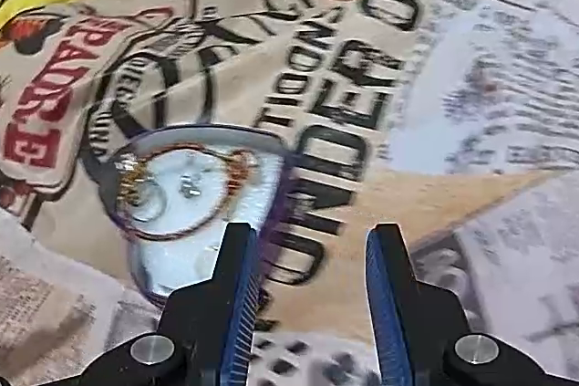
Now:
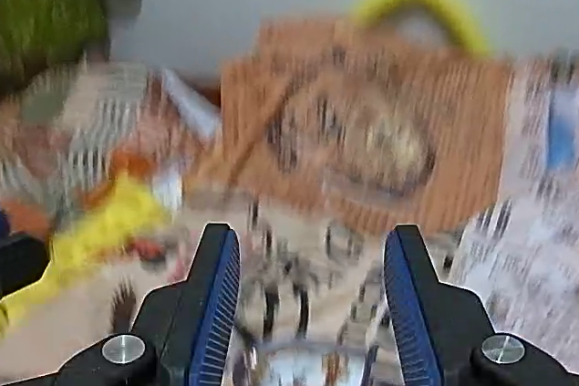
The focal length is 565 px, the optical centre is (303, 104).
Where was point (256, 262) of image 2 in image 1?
[167, 36]
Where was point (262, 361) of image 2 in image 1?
[142, 167]
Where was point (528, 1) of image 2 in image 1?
out of view
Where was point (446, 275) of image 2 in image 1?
[411, 33]
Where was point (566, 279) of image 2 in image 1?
out of view
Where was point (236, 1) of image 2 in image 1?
out of view
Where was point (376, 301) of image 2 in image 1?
[310, 71]
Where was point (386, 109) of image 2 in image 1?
out of view
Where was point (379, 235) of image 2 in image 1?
out of view
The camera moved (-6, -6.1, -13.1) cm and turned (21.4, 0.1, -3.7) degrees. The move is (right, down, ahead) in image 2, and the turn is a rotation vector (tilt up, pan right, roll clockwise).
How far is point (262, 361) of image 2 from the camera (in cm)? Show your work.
In image 1: (142, 167)
Lens distortion: too large to triangulate
Estimated depth ≈ 38.6 cm
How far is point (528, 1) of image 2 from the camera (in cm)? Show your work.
In image 1: out of view, so can't triangulate
Estimated depth ≈ 137.6 cm
